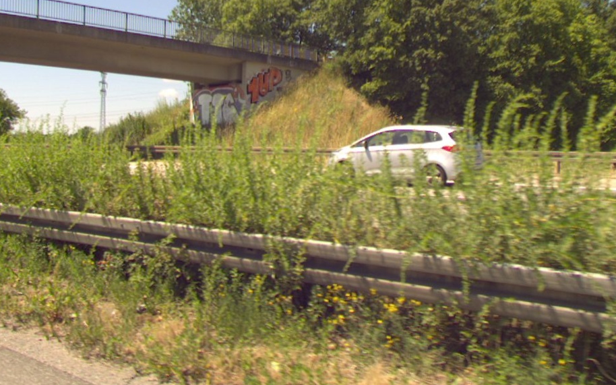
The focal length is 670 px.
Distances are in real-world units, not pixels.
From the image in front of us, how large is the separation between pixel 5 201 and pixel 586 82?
136ft

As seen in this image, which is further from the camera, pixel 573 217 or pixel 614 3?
pixel 614 3

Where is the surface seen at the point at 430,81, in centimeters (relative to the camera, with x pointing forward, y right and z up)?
(3795, 688, 605)

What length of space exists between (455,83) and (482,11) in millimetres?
6641

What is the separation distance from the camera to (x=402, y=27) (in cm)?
3816

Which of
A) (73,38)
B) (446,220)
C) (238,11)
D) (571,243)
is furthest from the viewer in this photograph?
(238,11)

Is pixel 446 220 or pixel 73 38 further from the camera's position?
pixel 73 38

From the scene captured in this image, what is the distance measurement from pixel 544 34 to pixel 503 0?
11.1ft

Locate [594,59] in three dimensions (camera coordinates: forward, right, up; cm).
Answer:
(4479, 1871, 853)

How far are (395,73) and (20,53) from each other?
2087 centimetres

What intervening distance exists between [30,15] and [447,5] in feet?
71.6

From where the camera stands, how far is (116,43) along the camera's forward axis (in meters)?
33.5

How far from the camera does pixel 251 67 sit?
4044 cm

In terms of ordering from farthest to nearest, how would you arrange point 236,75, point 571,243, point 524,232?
point 236,75, point 524,232, point 571,243

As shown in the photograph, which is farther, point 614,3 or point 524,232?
point 614,3

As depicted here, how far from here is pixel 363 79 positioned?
4368cm

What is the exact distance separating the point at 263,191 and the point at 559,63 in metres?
39.8

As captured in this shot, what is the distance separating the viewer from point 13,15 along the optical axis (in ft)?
98.1

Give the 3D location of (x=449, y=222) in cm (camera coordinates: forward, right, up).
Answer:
(409, 83, -16)

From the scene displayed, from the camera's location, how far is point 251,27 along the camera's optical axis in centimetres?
5412

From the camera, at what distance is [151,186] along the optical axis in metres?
6.06

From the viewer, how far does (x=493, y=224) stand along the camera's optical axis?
4043 mm

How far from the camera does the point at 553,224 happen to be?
3811mm
